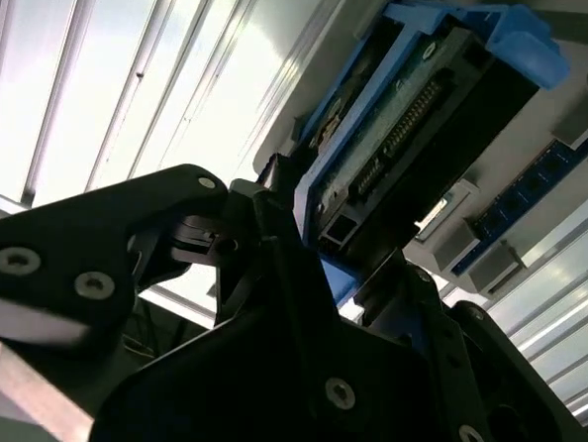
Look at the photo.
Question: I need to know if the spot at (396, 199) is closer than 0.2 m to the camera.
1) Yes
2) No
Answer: 1

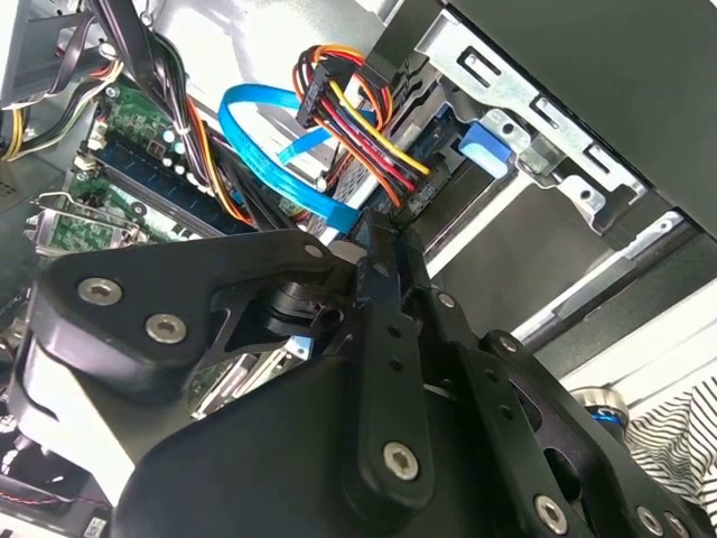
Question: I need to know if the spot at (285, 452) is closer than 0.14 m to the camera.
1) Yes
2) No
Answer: 1

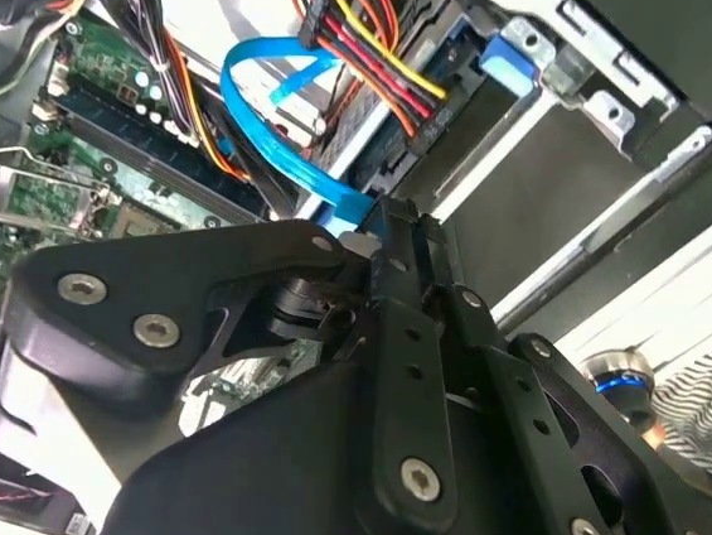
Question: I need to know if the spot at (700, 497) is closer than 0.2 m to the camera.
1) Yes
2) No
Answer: 1

